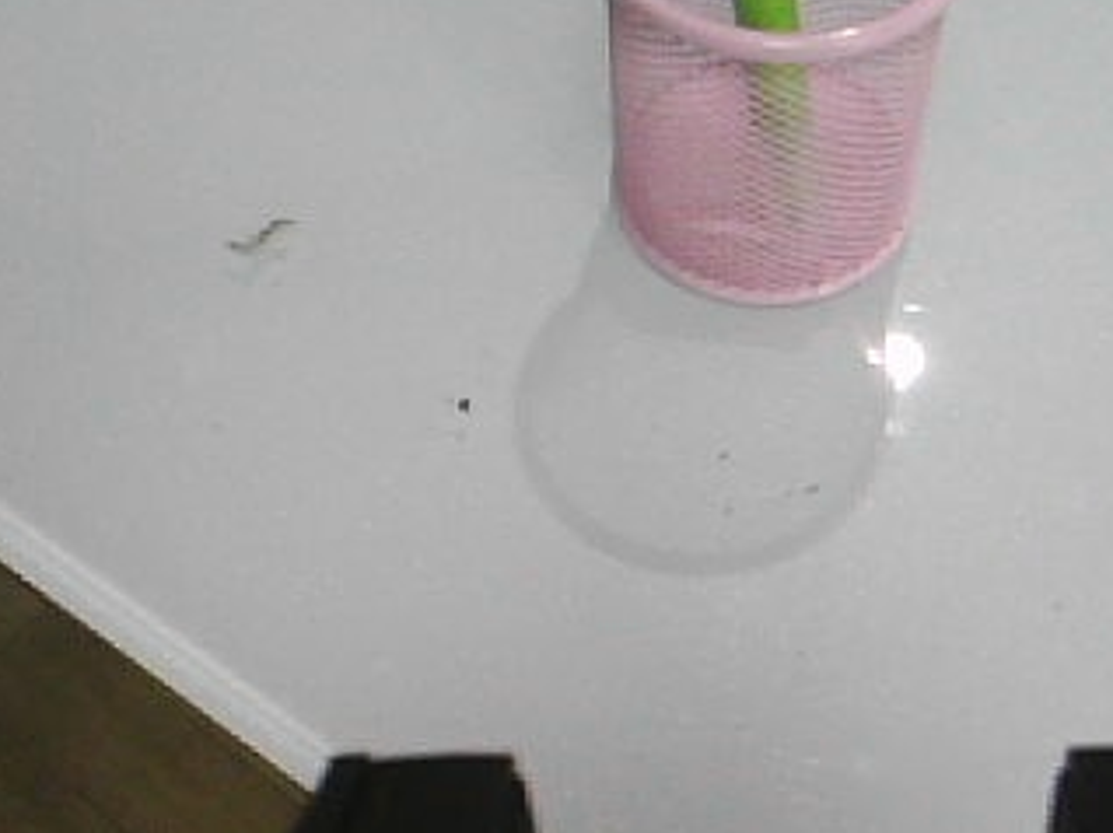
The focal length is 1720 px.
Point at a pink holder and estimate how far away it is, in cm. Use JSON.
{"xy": [768, 148], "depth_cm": 38.9}
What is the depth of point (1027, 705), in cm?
39.1
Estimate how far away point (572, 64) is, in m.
0.483
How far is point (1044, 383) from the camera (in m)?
0.435
